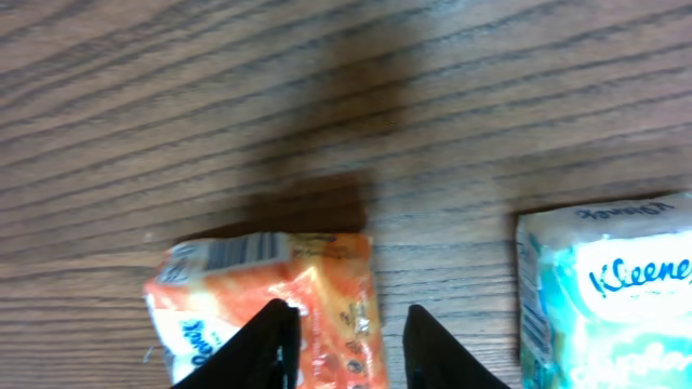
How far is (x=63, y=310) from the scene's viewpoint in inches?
5.82

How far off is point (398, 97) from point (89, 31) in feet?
0.311

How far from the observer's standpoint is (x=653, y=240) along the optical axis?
8.9cm

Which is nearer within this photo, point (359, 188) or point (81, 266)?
point (359, 188)

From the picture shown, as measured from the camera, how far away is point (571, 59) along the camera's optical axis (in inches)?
3.82

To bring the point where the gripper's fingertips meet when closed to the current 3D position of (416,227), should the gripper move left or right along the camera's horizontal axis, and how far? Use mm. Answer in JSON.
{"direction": "right", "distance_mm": 25}

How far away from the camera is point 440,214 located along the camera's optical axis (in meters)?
0.118

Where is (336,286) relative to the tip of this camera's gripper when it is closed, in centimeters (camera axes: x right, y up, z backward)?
(-0.2, 0.8, -0.4)

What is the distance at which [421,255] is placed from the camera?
0.407 feet

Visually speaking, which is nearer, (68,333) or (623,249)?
(623,249)

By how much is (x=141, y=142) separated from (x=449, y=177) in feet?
0.336

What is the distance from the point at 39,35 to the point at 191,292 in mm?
91

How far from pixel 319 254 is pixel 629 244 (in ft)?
0.268

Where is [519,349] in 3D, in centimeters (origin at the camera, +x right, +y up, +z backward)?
(6.7, -6.0, -13.6)

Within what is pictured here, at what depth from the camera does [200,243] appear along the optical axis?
12.2 cm

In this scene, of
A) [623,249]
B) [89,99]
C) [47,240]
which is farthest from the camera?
[47,240]

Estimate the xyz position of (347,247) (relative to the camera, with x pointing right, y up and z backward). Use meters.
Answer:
(0.000, -0.016, -0.105)

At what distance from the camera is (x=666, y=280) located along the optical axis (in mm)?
90

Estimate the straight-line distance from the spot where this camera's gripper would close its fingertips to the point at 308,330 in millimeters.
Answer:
12

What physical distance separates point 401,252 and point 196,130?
0.080m

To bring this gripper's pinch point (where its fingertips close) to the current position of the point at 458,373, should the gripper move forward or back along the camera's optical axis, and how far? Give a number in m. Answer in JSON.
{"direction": "back", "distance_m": 0.036}

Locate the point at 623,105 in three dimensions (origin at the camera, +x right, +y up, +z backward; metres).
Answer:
(0.080, 0.026, -0.100)

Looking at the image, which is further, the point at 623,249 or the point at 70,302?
the point at 70,302

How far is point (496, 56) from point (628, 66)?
0.119 feet

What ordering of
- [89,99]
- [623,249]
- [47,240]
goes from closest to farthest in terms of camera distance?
1. [623,249]
2. [89,99]
3. [47,240]

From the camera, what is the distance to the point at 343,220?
0.398 feet

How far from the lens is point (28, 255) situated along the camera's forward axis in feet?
0.454
